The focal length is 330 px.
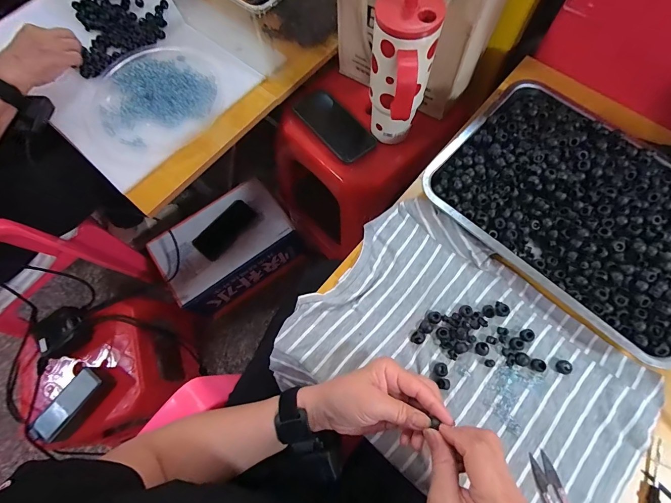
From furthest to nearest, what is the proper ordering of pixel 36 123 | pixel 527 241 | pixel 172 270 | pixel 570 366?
pixel 172 270 > pixel 36 123 > pixel 527 241 > pixel 570 366

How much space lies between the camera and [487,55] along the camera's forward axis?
0.60 meters

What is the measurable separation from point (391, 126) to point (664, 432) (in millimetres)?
531

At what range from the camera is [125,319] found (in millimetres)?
678

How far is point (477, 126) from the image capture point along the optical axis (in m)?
0.46

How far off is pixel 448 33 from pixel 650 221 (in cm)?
36.4

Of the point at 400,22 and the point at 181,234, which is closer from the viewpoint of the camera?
the point at 400,22

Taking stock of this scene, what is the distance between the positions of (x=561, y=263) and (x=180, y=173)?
0.57 meters

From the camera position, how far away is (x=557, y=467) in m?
0.35

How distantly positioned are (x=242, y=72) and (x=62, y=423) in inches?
27.78

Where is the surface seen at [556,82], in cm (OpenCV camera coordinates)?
(34.5, -26.5, 52.2)

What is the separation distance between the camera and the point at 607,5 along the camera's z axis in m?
0.44

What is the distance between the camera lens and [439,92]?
0.56 metres

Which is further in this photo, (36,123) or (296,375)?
(36,123)

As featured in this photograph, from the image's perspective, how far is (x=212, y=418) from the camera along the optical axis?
36.7 centimetres

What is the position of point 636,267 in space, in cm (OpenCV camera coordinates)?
(34.5, 1.8, 38.2)

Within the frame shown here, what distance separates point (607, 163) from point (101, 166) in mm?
730

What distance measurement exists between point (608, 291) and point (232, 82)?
0.64 metres

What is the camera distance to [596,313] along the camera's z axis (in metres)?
0.38

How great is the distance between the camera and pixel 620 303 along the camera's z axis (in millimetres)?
376

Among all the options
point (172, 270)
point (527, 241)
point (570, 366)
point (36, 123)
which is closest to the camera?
point (570, 366)

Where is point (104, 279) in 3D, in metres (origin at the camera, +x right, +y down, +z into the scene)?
(-0.683, 0.083, 0.987)
